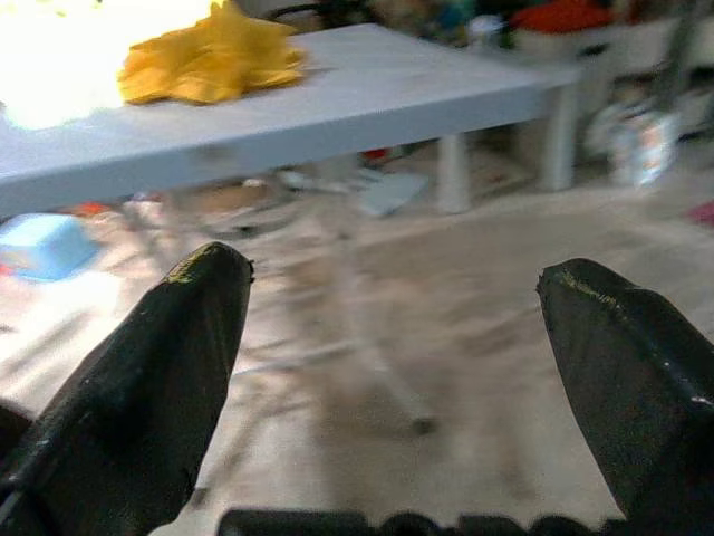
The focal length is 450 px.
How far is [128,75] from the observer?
0.63 metres

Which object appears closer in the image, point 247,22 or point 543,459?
point 247,22

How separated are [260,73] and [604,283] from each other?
606 mm

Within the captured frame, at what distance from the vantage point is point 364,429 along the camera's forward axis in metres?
0.94

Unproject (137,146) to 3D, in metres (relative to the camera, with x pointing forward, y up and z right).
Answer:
(0.479, 0.123, -0.235)

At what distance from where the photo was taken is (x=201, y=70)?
1.908 feet

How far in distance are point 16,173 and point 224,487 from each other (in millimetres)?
687

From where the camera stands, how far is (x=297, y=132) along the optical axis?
0.49 meters

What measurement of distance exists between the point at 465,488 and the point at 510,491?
7.7 cm

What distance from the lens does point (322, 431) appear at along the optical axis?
3.141 feet

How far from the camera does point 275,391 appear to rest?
1.07 metres

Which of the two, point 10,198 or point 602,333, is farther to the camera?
point 10,198

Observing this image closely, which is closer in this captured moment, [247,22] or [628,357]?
[628,357]

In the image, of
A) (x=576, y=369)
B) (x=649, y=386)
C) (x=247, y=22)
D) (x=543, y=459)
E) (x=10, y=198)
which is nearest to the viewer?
(x=649, y=386)

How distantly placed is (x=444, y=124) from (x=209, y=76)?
30.6 centimetres

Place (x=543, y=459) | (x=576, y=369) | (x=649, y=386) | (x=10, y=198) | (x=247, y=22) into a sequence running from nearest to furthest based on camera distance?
1. (x=649, y=386)
2. (x=576, y=369)
3. (x=10, y=198)
4. (x=247, y=22)
5. (x=543, y=459)

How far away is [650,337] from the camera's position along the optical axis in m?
0.07

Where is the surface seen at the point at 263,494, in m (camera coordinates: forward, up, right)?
(0.864, -0.439, -0.182)

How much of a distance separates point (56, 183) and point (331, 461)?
0.69 m

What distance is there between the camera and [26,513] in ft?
0.24

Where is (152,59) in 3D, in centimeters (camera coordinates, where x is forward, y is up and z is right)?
(60.1, 27.0, -27.5)

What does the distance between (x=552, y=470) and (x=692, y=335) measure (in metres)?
0.89

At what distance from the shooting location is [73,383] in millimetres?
78
